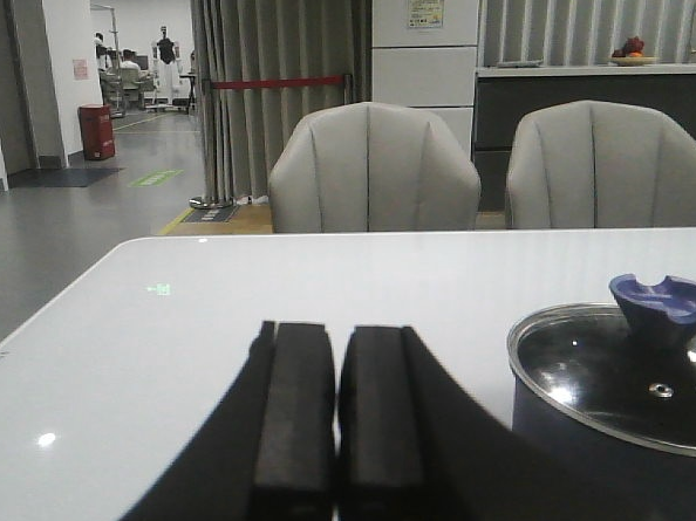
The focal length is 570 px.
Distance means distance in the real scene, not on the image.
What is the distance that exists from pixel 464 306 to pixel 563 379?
313 mm

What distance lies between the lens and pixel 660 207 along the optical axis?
1.31 metres

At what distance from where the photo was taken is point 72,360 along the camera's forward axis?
541 millimetres

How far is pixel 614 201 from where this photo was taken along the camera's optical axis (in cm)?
135.2

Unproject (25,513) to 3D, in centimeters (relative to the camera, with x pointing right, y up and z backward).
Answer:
(-20.3, -15.8, -37.2)

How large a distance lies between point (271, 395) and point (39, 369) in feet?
1.68

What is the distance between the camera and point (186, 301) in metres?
0.67

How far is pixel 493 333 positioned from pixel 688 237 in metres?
0.48

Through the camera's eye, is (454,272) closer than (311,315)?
No

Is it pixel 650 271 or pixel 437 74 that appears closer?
pixel 650 271

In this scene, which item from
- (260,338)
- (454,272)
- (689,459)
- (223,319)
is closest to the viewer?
(260,338)

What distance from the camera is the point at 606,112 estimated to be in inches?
53.41

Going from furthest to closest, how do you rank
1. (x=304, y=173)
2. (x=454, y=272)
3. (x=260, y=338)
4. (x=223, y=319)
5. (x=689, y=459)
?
(x=304, y=173) → (x=454, y=272) → (x=223, y=319) → (x=689, y=459) → (x=260, y=338)

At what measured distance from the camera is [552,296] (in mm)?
676

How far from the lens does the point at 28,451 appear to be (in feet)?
1.40

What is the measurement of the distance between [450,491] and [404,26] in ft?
10.63

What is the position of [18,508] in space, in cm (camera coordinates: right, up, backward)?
(-21.0, -15.7, -37.6)

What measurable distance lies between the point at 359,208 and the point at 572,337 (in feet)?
3.37

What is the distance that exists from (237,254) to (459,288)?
0.32m

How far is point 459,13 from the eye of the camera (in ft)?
9.81

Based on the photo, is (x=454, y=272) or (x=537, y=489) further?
(x=454, y=272)

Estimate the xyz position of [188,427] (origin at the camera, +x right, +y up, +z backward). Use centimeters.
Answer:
(-12.3, -12.8, -45.1)

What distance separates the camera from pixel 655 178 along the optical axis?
131.5 cm
